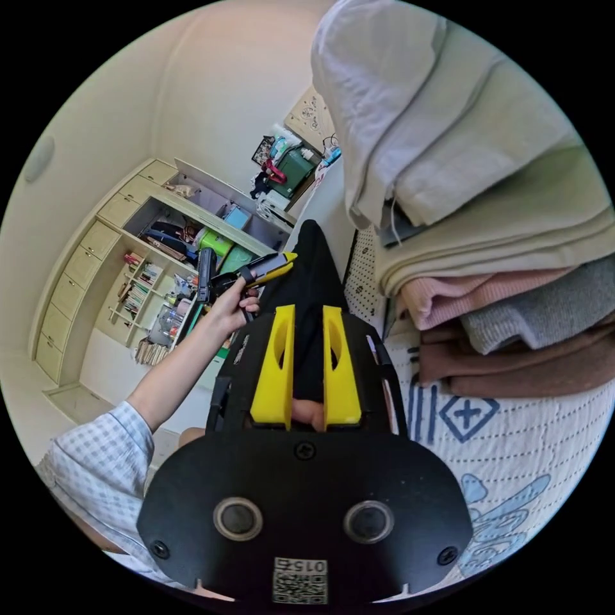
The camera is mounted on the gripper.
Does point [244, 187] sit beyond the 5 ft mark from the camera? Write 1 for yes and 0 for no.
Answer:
1
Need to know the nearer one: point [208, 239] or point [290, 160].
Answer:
point [290, 160]
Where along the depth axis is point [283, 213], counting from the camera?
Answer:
It's about 7.5 ft away.
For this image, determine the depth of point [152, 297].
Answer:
Its depth is about 8.3 ft.
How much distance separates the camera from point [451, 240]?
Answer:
That's 0.3 ft.
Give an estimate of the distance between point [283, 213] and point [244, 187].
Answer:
Best guess: 3.9 ft.
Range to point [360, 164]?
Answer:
Its depth is about 0.3 ft.
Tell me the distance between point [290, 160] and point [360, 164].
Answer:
Somewhere around 8.0 ft.
